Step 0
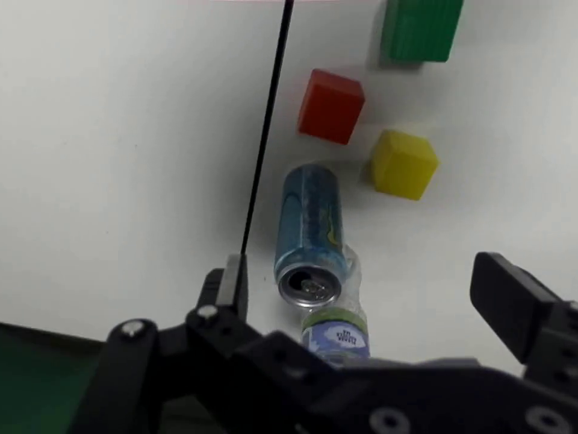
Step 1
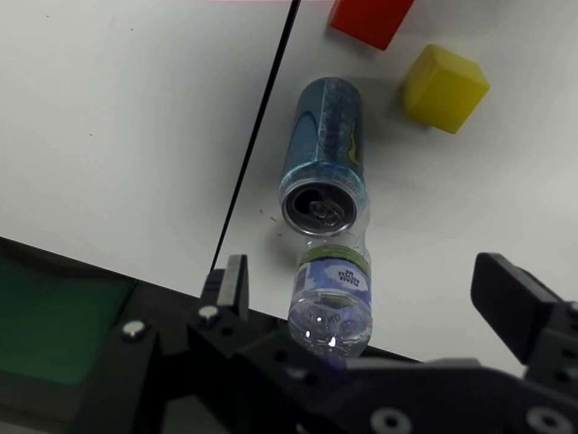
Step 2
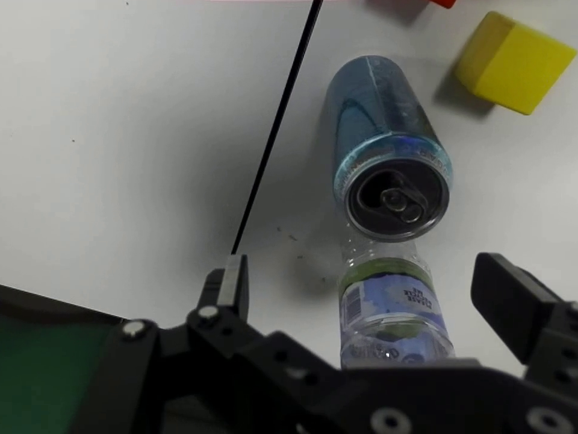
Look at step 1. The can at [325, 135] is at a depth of 12.2 inches.
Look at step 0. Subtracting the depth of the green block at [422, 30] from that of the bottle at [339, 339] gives 2.4 inches.
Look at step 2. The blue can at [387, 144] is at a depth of 8.3 inches.
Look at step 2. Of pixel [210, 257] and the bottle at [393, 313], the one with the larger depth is pixel [210, 257].
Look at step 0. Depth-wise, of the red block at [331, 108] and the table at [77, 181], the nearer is the red block.
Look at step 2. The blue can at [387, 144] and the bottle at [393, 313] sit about 4.4 inches from each other.
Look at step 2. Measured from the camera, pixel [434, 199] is 8.6 inches away.
